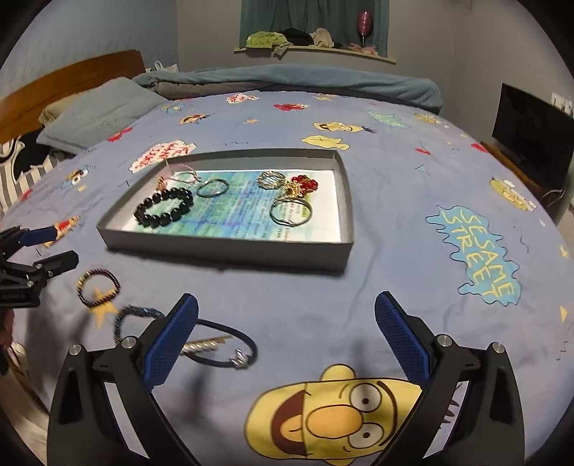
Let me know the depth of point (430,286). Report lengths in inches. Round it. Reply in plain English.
Point (430,286) has a depth from the camera of 7 in.
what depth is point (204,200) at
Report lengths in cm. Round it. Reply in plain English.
Measured from the camera, point (204,200) is 28 cm away.
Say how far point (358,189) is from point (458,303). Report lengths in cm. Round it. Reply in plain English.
From point (358,189) to point (458,303) it is 19 cm.
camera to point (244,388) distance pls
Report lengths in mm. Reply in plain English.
Point (244,388) sits 121 mm from the camera.
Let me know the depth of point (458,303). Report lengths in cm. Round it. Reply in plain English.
From the viewpoint of this photo, point (458,303) is 15 cm away.
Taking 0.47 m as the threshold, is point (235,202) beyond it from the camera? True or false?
False
